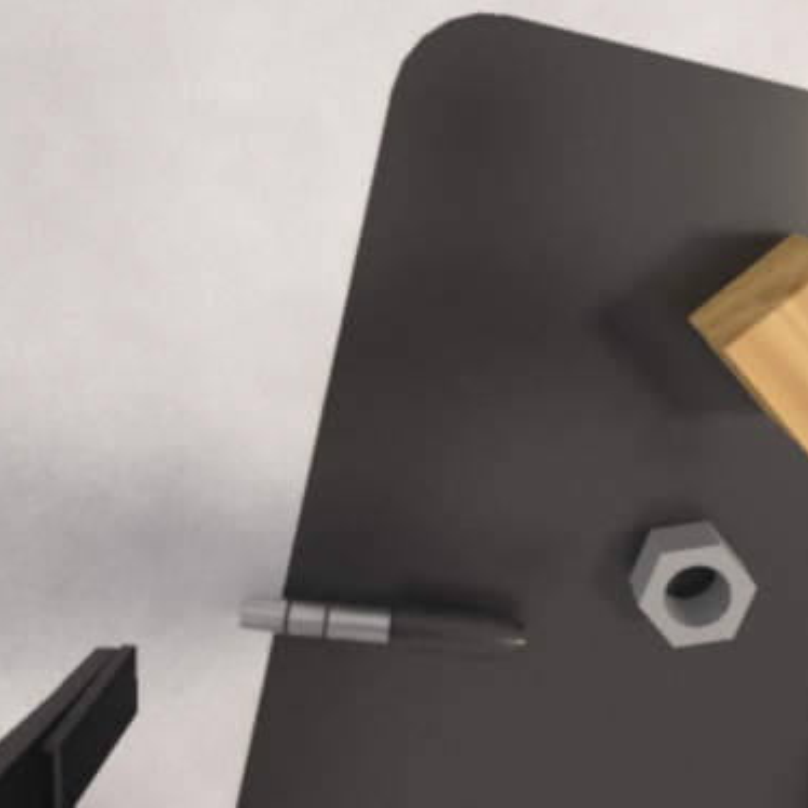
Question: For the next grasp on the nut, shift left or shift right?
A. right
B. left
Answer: A

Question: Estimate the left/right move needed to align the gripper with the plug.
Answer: Left: 1.9 cm

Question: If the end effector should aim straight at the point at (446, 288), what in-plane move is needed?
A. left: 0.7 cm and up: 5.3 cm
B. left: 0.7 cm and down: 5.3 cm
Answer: A

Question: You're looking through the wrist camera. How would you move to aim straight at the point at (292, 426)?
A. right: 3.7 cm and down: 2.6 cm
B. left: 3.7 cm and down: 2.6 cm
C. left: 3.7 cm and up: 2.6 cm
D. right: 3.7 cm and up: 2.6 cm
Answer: C

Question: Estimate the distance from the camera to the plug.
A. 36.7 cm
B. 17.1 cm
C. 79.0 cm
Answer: B

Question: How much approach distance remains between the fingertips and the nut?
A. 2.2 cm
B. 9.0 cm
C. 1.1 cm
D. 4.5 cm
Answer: D

